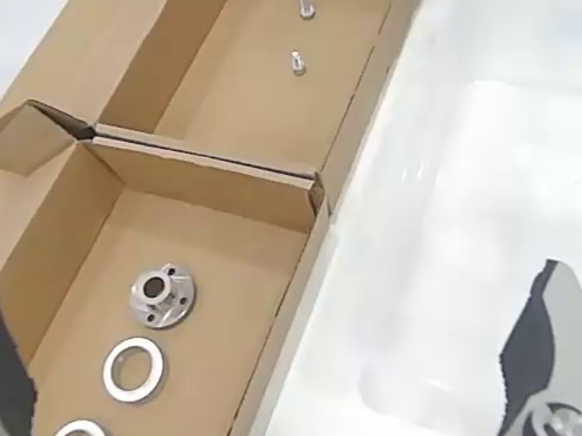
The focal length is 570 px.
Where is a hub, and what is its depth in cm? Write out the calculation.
Pixel: (160, 294)
Endpoints: (132, 313), (194, 282)
Apparent size = √((194 - 132)² + (313 - 282)²) = 69 px
Actual size ≈ 5.6 cm
Depth = focal length · actual size / apparent size = 570 · 5.6 / 69 = 46.3 cm
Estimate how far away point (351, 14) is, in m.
0.555
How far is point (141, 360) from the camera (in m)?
0.452
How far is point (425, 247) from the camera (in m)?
0.429
